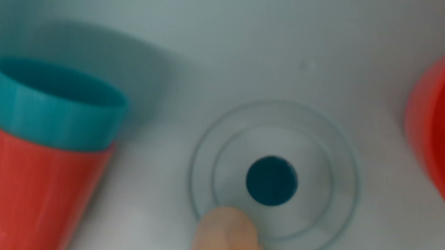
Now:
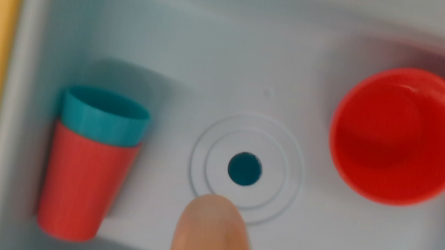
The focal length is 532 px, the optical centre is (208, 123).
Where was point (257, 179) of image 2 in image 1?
[291, 196]
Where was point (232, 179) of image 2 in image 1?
[253, 196]
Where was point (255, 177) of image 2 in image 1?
[288, 193]
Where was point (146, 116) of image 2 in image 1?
[121, 103]
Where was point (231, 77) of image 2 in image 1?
[250, 44]
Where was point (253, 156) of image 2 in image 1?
[285, 161]
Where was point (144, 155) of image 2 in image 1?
[123, 163]
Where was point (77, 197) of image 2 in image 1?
[14, 233]
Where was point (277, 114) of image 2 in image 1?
[320, 98]
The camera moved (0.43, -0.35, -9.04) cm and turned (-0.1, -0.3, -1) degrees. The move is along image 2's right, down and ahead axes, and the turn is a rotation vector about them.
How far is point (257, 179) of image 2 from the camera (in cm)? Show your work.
Same point in image 1: (291, 196)
Lens distortion: small
With the camera's turn undone = (291, 196) rotated by (0.1, 0.3, 1) degrees = (293, 197)
Shift in x = 293 - 257 = 36 px
Pixels from centre = 293 - 208 = 85 px
Depth = (focal length × move right - pixels from centre × move ahead) / shift = (532 × 0.43 - 85 × (-9.04)) / 36 = (228.76 - (-768.4)) / 36 = 997.16 / 36 = 27.7 cm
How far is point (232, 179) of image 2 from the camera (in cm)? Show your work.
Same point in image 1: (253, 196)
Lens distortion: small
With the camera's turn undone = (253, 196) rotated by (0.1, 0.3, 1) degrees = (255, 196)
Shift in x = 255 - 232 = 23 px
Pixels from centre = 255 - 208 = 47 px
Depth = (focal length × move right - pixels from centre × move ahead) / shift = (532 × 0.43 - 47 × (-9.04)) / 23 = (228.76 - (-424.88)) / 23 = 653.64 / 23 = 28.4 cm
